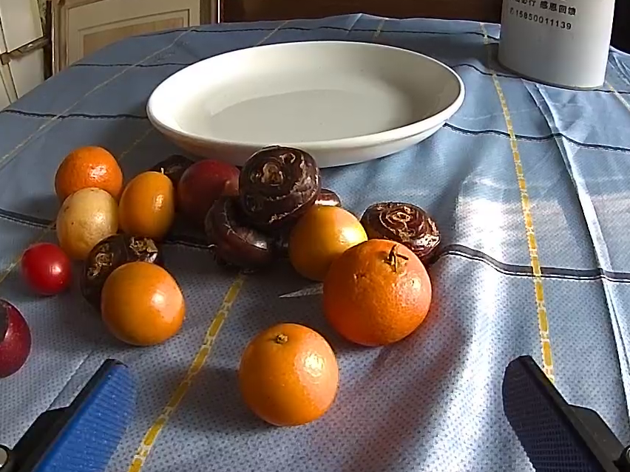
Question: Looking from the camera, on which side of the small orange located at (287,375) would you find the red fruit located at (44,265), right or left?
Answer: Left.

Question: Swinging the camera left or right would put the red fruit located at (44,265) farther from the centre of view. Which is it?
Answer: Right.

